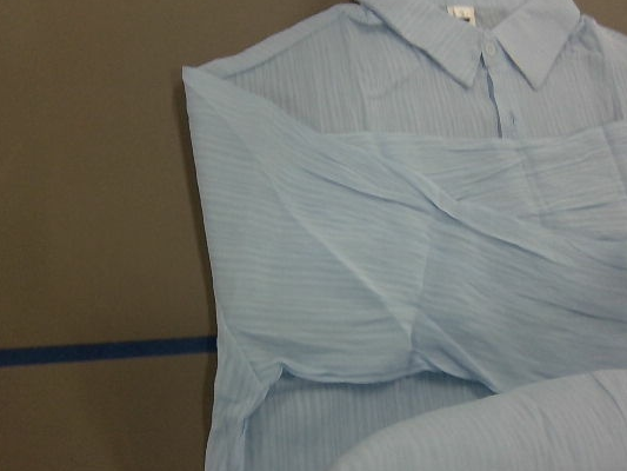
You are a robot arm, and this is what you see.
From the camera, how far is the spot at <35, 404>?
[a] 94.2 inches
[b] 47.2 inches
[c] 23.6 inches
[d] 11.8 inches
d
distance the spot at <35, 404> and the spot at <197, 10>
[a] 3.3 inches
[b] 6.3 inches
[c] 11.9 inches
c
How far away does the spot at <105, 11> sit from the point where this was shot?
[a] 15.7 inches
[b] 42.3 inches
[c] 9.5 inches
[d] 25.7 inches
a
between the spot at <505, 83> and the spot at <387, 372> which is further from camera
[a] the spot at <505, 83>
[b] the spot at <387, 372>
a
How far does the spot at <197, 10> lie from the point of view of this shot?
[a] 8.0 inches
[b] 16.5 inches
b
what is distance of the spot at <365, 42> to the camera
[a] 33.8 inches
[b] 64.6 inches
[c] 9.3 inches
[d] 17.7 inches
d
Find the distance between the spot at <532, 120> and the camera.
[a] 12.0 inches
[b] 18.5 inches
b
